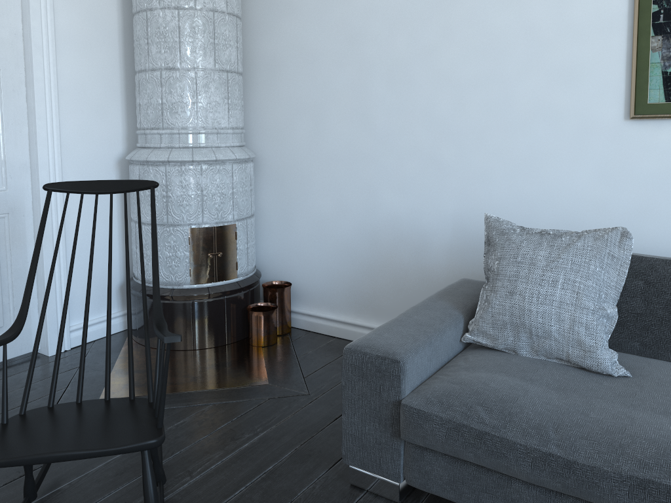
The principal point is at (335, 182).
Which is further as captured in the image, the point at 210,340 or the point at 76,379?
the point at 210,340

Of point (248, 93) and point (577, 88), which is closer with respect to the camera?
point (577, 88)

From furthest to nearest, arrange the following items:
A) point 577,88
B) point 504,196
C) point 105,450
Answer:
point 504,196 > point 577,88 > point 105,450

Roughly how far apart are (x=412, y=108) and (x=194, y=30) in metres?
1.22

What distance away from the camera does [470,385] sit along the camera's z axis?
1782 mm

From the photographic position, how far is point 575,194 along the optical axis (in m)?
2.53

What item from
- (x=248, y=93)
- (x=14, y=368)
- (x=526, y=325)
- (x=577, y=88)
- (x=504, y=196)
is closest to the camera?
(x=526, y=325)

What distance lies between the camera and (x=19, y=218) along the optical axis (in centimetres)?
296

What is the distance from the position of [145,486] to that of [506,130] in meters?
2.03

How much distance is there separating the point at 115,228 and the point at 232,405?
4.62ft

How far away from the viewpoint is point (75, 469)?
2023 millimetres

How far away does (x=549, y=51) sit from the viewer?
8.35ft

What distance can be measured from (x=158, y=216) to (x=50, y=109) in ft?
2.55

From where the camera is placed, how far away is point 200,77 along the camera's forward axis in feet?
10.1

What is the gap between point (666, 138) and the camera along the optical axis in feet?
7.62

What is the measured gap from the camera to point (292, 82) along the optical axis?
132 inches

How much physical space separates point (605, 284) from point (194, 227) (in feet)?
6.59

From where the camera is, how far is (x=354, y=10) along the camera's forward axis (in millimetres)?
3079

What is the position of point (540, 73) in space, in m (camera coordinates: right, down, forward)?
(0.92, -0.49, 2.57)

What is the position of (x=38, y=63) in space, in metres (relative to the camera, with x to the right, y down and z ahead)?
(-1.50, -0.61, 2.93)

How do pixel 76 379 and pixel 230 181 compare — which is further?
pixel 230 181

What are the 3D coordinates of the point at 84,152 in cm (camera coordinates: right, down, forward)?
(-139, -16, 319)

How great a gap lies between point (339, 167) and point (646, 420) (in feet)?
6.47
